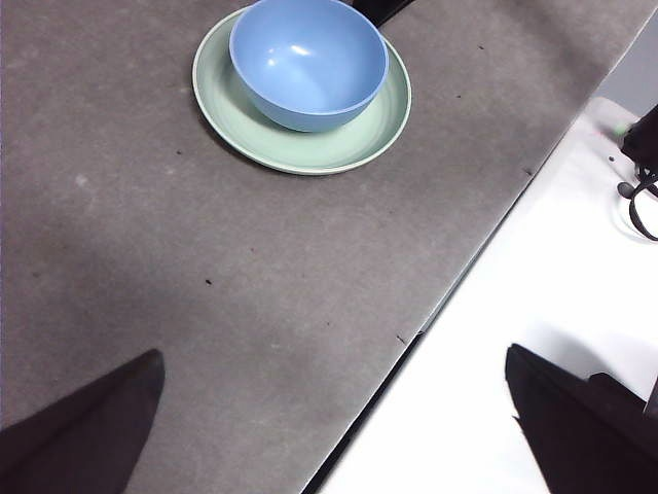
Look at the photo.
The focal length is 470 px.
To center the blue bowl at pixel x=309, y=59 on the gripper's axis, what sideways and vertical motion is required?
left 2.7 centimeters, up 8.3 centimeters
whats the distance to the green plate at pixel x=323, y=153 from the gripper fingers
around 32.7 centimeters
How much does the wrist need to advance for the fingertips to be even with the blue bowl at pixel x=309, y=59?
around 39.2 centimeters
